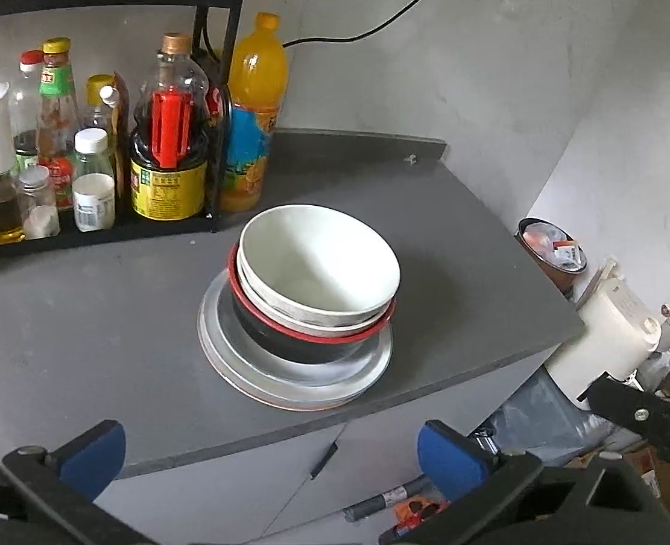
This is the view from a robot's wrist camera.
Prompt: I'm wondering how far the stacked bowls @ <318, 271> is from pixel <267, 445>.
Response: 19.8 centimeters

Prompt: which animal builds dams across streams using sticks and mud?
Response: a beaver

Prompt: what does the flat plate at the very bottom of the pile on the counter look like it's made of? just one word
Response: metal

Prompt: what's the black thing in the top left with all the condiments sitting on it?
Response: it's a rack holding bottles and jars.

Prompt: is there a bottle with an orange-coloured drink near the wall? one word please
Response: yes

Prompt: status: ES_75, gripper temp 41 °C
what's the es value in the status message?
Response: the status message just says ES_75, with no separate value given.

